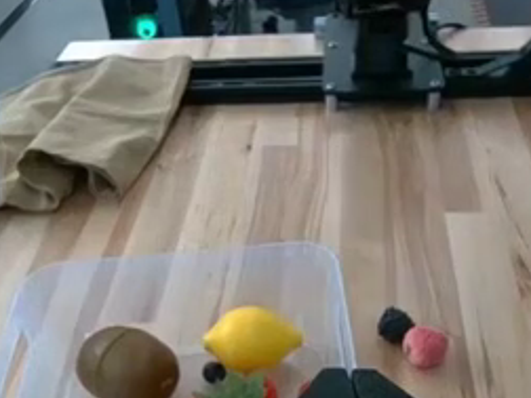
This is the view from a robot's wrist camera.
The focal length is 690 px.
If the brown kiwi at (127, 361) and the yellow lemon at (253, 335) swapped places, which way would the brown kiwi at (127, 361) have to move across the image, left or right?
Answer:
right
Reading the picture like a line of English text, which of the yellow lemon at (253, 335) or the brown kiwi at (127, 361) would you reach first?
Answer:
the brown kiwi
